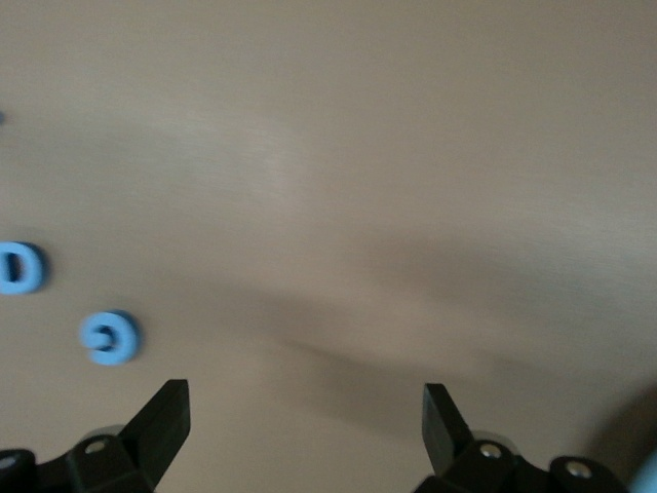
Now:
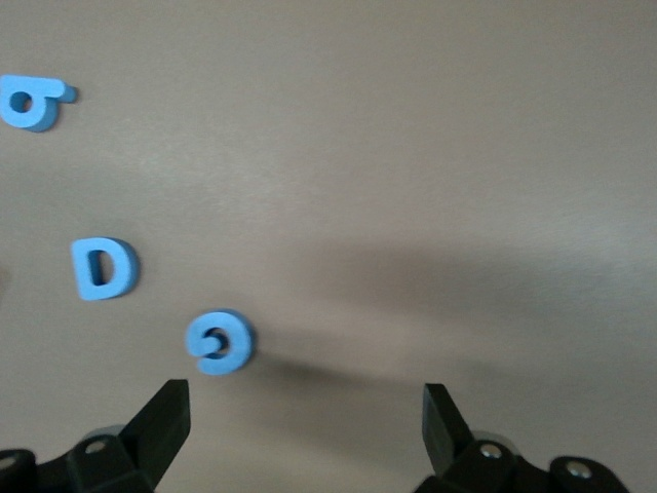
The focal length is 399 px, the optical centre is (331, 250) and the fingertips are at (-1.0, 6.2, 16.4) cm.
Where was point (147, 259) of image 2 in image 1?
[56, 262]
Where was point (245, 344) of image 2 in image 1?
[132, 341]
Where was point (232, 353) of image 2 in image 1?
[123, 348]
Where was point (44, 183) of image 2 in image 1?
out of view
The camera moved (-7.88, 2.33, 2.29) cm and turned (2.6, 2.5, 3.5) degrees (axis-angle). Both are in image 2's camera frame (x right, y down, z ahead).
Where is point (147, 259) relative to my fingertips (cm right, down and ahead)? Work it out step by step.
In image 1: (56, 262)
Lens distortion: small
Without the rotation = (56, 262) rotated by (-2.6, -2.5, -3.5) degrees = (30, 299)
Parallax in x = 30 − 147 = -117 px
Pixels from centre = 30 − 331 = -301 px
Depth = (focal length × move right − pixels from centre × move ahead) / parallax = (399 × (-7.88) − (-301) × 2.29) / (-117) = (-3144.12 − (-689.29)) / (-117) = -2454.83 / (-117) = 21.0 cm
Right of the camera = (x − centre x) × depth / focal length = (147 − 331) × 21.0 / 399 = -9.7 cm
Down from the camera = (y − centre y) × depth / focal length = (259 − 250) × 21.0 / 399 = 0.5 cm
Offset = (right, down, depth) − fingertips = (-9.7, 0.5, 21.0) − (-1.0, 6.2, 16.4) = (-8.7, -5.7, 4.6) cm
If I closed now, would that point be between the fingertips? no
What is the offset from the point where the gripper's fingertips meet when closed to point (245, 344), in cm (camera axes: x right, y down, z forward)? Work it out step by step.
In image 1: (132, 341)
Lens distortion: small
Without the rotation = (132, 341) rotated by (-2.6, -2.5, -3.5) degrees = (114, 376)
Parallax in x = 114 − 245 = -131 px
Pixels from centre = 114 − 331 = -217 px
Depth = (focal length × move right − pixels from centre × move ahead) / parallax = (399 × (-7.88) − (-217) × 2.29) / (-131) = (-3144.12 − (-496.93)) / (-131) = -2647.19 / (-131) = 20.2 cm
Right of the camera = (x − centre x) × depth / focal length = (245 − 331) × 20.2 / 399 = -4.4 cm
Down from the camera = (y − centre y) × depth / focal length = (344 − 250) × 20.2 / 399 = 4.8 cm
Offset = (right, down, depth) − fingertips = (-4.4, 4.8, 20.2) − (-1.0, 6.2, 16.4) = (-3.4, -1.4, 3.8) cm
If I closed now, would that point be between the fingertips? no
